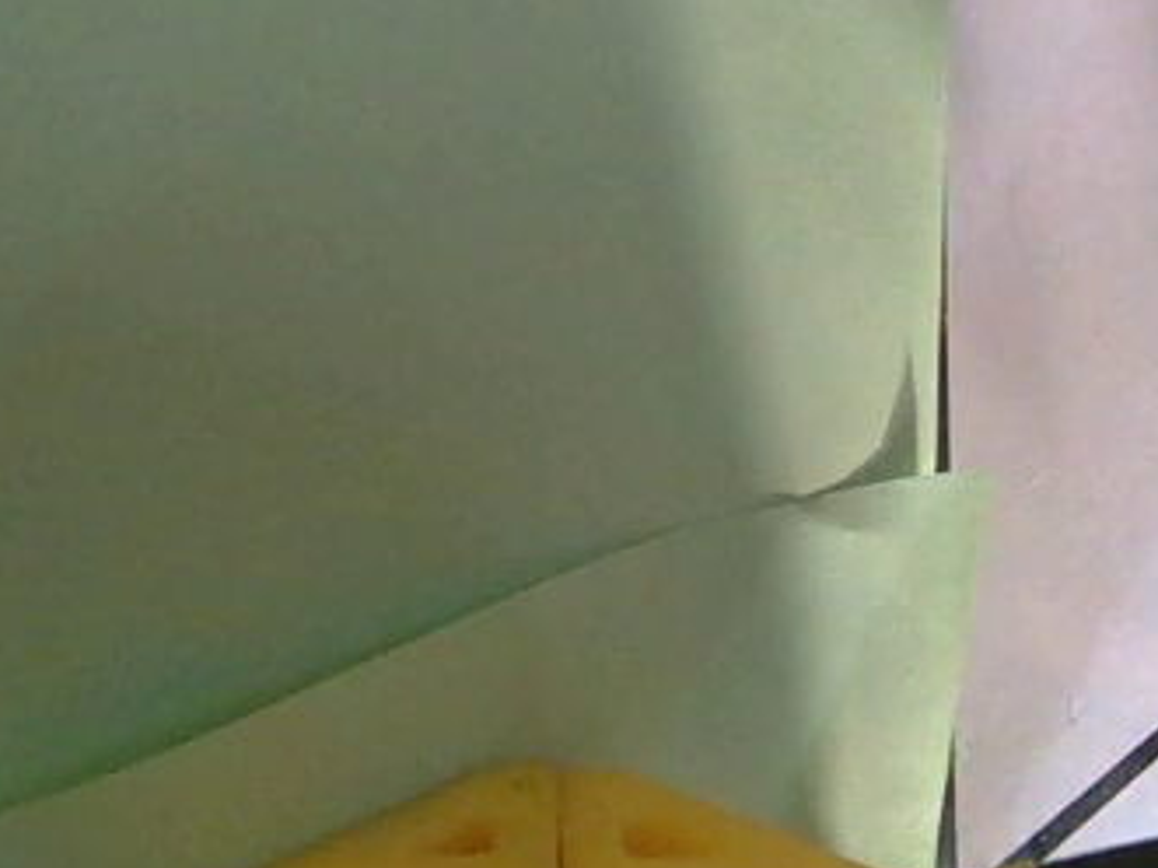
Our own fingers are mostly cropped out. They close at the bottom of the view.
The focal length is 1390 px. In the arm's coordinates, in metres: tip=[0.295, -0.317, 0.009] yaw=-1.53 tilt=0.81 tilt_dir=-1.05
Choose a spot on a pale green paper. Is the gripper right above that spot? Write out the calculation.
Pale green paper: at (764, 659)
Where the gripper would land: (522, 827)
Gap right in the image ~ 0.025 m
Gap up in the image ~ 0.006 m
Image right, in the arm's axes = (cos(yaw), sin(yaw)) = (cos(-1.53), sin(-1.53)) = (0.041, -0.999)
Image up, in the arm's axes = (-sin(yaw), cos(yaw)) = (0.999, 0.041)
Move = gap right * image right + gap up * image up = 0.025 * (0.041, -0.999) + 0.006 * (0.999, 0.041) = (0.007, -0.025) m
Goal = tip + move = (0.295, -0.317) + (0.007, -0.025) = (0.302, -0.342) m
Distance to move = sqrt(0.007**2 + (-0.025)**2) = 0.026 m
Lined up (within 0.02 m)? 0.026 >= 0.02, so no
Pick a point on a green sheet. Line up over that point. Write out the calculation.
Green sheet: at (215, 43)
Where the gripper would land: (522, 827)
Gap right in the image ~ -0.023 m
Gap up in the image ~ 0.052 m
Image right, in the arm's axes = (cos(yaw), sin(yaw)) = (cos(-1.53), sin(-1.53)) = (0.041, -0.999)
Image up, in the arm's axes = (-sin(yaw), cos(yaw)) = (0.999, 0.041)
Move = gap right * image right + gap up * image up = -0.023 * (0.041, -0.999) + 0.052 * (0.999, 0.041) = (0.051, 0.025) m
Goal = tip + move = (0.295, -0.317) + (0.051, 0.025) = (0.346, -0.292) m
Distance to move = sqrt(0.051**2 + 0.025**2) = 0.057 m
Lined up before the move (within 0.02 m)? 0.057 >= 0.02, so no
